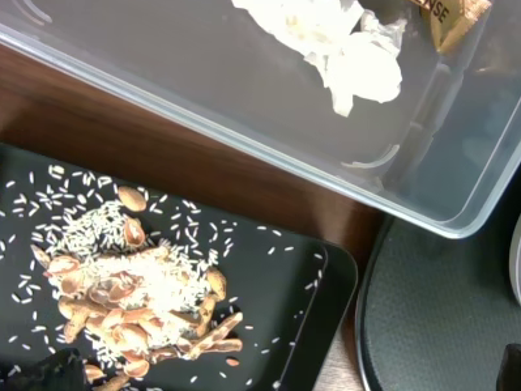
(1) How far above or below the gripper's pointing line does the brown-and-gold wrapper sit in the in-hand camera?
Solution: 77 millimeters up in the wrist view.
(2) With 100 millimeters more along my pointing direction, would I still be short of the brown-and-gold wrapper? Answer yes or no.
Solution: Yes.
(3) does the tool need to go right to center on the brown-and-gold wrapper
Answer yes or no.
Solution: Yes.
